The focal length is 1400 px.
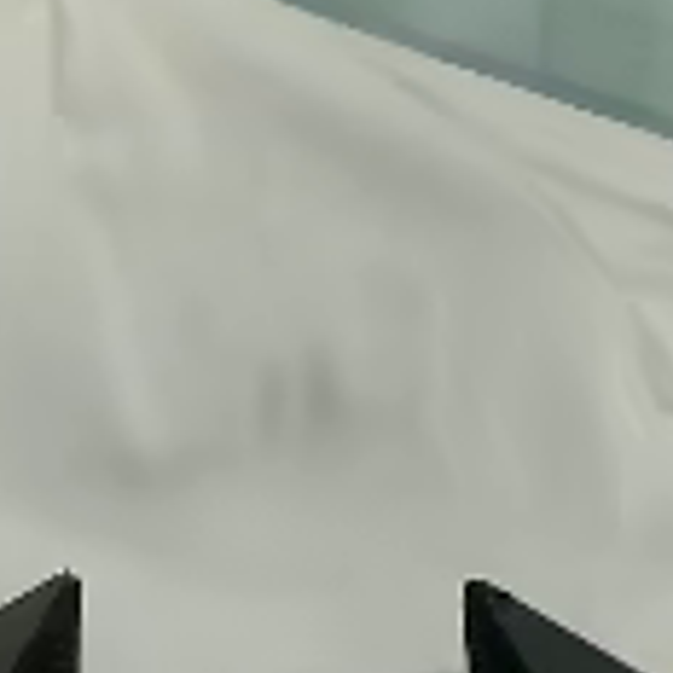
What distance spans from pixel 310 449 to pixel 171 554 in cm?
4.2

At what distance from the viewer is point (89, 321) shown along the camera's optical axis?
0.291 metres

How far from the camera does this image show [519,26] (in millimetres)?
353

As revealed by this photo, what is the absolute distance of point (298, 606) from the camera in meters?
0.313

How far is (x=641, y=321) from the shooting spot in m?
0.372

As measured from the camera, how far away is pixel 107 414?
292 mm

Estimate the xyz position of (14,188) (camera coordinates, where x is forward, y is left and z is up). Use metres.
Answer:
(0.283, 0.065, 0.030)

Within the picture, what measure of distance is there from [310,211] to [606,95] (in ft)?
0.312

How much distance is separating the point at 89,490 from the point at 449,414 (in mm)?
95

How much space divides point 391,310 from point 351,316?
1.1 cm

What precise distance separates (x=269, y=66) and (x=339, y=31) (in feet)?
0.068

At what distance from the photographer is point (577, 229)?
0.361 m

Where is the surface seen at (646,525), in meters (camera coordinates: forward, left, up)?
(0.372, -0.083, -0.050)

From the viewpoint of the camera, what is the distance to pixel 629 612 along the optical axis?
0.367 metres

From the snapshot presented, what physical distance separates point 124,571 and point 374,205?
10.4 centimetres

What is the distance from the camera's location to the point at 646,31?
1.229ft

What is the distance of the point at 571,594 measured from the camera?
14.03 inches

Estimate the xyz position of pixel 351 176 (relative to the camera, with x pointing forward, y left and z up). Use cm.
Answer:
(32.7, -0.3, 3.7)
